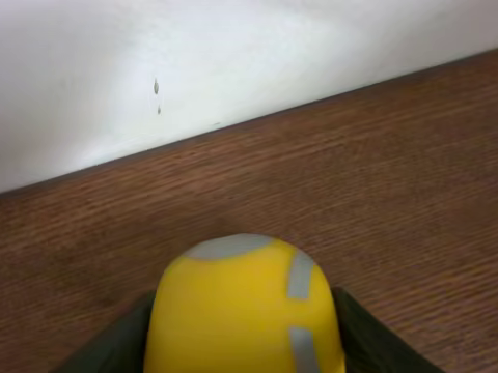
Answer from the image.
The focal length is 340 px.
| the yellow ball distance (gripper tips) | 2 cm |
